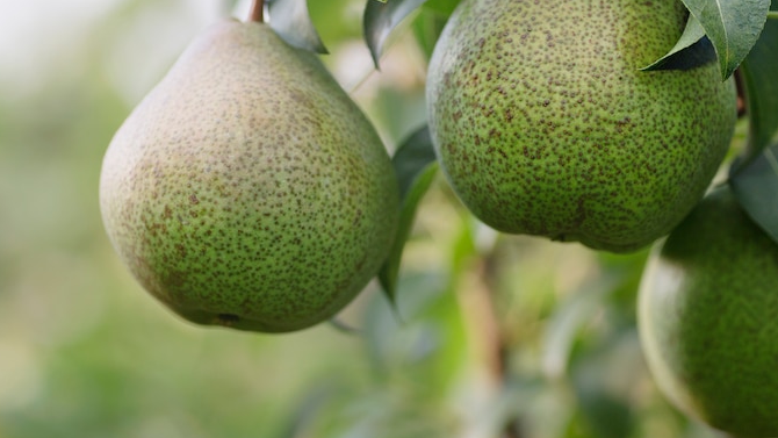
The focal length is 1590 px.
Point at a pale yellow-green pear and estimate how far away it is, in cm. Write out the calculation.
Position in the image: (249, 186)
Opposite edges: (188, 47), (309, 325)
Apparent span = √((309 − 188)² + (325 − 47)²) = 303 px
True span ≈ 8.7 cm
Distance from the camera = focal length × true span ÷ apparent span = 1590 × 8.7 ÷ 303 = 45.7 cm
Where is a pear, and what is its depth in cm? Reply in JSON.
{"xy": [575, 91], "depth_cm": 42.4}
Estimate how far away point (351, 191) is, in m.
0.461
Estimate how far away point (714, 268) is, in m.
0.487
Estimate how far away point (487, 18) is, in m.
0.445
